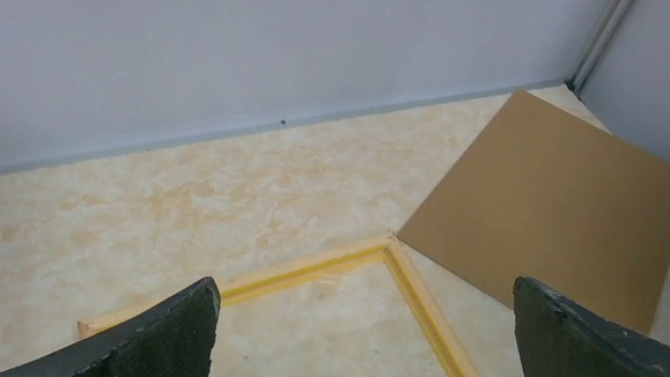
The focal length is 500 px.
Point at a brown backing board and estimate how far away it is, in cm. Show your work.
Location: (554, 207)
Edge pixels: (453, 166), (666, 273)
Apparent size = sqrt((666 - 453)^2 + (273 - 166)^2) = 238 px
Actual size: about 30.5 cm
Depth = focal length * actual size / apparent size = 500 * 30.5 / 238 = 64.1 cm
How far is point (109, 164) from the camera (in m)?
0.60
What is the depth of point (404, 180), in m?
0.66
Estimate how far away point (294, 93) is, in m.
0.69
